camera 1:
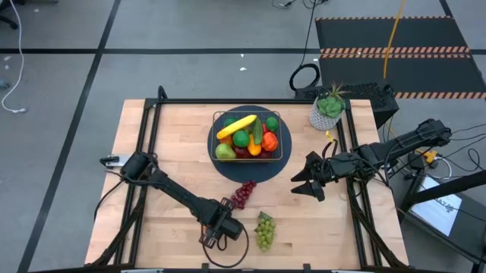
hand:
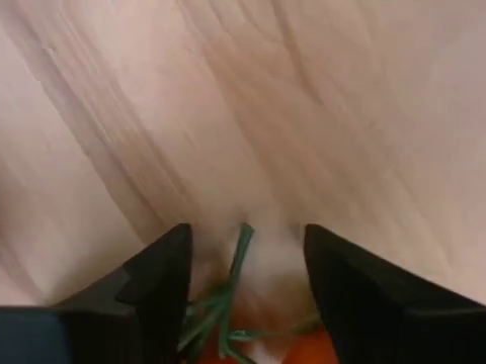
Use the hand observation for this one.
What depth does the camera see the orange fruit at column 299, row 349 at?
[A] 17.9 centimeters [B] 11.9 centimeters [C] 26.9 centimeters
[B] 11.9 centimeters
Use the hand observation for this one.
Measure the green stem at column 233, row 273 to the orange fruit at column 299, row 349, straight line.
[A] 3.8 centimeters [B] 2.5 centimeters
[A] 3.8 centimeters
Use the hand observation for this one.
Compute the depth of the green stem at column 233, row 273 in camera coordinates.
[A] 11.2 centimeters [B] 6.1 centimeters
[A] 11.2 centimeters
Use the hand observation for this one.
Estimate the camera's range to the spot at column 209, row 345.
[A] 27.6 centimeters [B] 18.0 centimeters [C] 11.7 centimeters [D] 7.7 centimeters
[C] 11.7 centimeters
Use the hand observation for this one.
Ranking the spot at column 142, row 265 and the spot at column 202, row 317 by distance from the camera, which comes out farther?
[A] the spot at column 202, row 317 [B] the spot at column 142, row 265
[A] the spot at column 202, row 317
